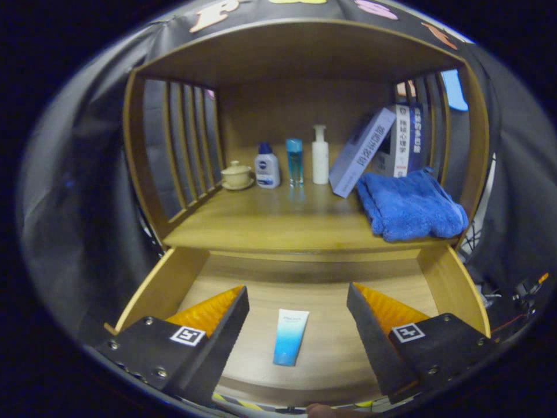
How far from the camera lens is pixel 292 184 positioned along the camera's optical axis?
0.51 m

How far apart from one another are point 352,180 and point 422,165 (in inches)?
6.71

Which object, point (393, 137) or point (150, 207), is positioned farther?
point (393, 137)

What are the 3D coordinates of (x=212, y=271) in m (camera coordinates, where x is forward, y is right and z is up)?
(0.375, -0.147, -0.152)

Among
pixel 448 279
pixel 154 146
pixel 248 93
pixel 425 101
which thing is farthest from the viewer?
pixel 154 146

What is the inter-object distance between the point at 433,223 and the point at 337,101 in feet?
1.46

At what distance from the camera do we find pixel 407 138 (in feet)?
1.02

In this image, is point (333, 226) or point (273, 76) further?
point (273, 76)

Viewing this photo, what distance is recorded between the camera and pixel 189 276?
339 millimetres

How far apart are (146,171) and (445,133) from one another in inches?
21.19

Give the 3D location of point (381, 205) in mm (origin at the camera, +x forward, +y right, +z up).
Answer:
(252, 151, 8)

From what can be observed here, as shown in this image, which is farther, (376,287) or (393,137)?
(393,137)

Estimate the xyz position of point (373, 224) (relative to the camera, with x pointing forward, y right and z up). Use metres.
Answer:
(0.255, 0.140, -0.026)

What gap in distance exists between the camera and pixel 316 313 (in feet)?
0.86

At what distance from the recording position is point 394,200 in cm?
25.0

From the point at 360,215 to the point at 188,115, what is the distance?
465mm

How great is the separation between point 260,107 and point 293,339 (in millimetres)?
621

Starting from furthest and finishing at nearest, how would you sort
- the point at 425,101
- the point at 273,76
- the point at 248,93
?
the point at 248,93, the point at 273,76, the point at 425,101

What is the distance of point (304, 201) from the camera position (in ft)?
1.35

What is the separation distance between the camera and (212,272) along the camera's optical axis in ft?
1.22

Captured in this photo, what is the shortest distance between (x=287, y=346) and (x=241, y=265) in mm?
225

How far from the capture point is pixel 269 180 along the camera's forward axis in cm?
48.9

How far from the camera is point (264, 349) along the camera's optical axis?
212mm
